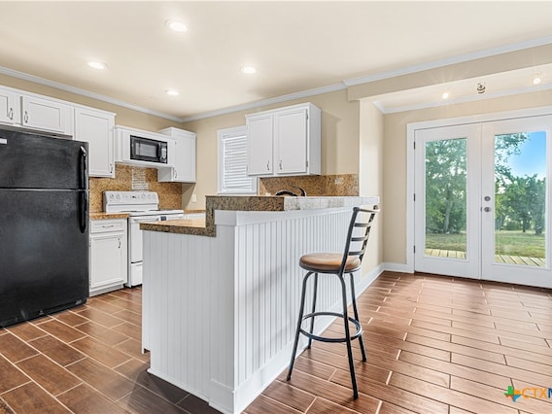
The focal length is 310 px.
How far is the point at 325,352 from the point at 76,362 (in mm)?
1726

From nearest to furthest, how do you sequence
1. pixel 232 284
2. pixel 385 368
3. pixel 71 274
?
pixel 232 284, pixel 385 368, pixel 71 274

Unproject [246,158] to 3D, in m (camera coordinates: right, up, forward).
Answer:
(-0.44, 0.71, 4.63)

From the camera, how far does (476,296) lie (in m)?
3.50

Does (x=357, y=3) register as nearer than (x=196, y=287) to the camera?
No

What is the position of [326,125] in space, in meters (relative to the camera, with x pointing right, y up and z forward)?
(0.63, 1.03, 3.95)

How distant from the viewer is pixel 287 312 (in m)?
2.14

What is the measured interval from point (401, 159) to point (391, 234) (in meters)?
1.14

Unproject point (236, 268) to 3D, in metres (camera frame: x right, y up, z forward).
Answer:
(-0.20, -0.32, 1.62)

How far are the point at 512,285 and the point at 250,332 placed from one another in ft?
12.7

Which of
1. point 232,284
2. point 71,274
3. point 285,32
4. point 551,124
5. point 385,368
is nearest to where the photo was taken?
point 232,284

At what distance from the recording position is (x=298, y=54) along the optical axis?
119 inches

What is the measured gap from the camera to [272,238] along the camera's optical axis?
1.93 metres

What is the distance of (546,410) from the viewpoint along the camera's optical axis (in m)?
1.65

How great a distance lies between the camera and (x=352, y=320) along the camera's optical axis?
6.55 feet

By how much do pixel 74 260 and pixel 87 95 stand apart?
222 cm

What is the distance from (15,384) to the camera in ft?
6.12

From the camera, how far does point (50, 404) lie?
1.68 m

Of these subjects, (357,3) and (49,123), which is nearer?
(357,3)

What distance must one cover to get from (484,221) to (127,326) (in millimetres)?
4390

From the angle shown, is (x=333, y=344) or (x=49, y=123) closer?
(x=333, y=344)

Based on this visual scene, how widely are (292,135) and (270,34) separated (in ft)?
4.46

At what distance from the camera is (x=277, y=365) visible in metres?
1.99
